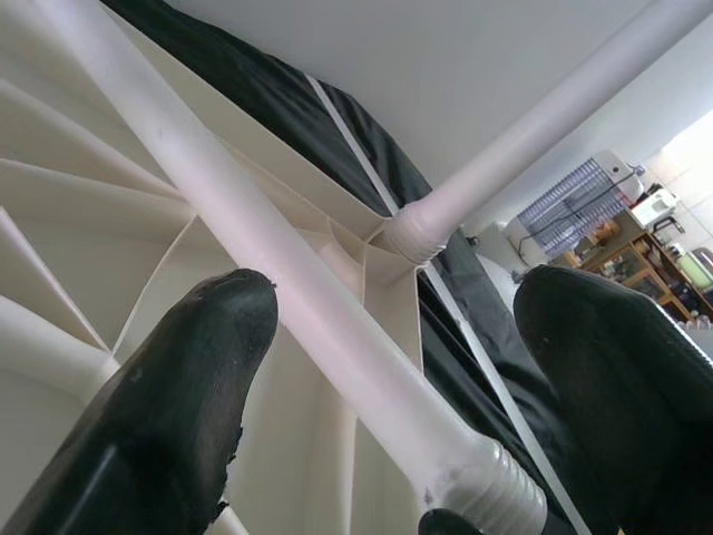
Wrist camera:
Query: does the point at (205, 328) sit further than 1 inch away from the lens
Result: Yes.
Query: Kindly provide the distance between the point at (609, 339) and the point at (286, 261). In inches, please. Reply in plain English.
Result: Approximately 6.9 inches.
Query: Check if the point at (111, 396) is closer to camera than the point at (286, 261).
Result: Yes.
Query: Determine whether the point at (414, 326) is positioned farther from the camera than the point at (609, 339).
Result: Yes.
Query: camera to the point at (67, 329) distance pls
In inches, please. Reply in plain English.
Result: It's about 6.6 inches away.
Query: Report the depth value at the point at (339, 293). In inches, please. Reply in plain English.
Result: It's 8.9 inches away.
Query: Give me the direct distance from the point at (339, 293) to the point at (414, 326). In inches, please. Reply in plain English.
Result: Around 5.3 inches.
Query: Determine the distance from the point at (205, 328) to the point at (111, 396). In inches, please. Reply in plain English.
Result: About 0.6 inches apart.
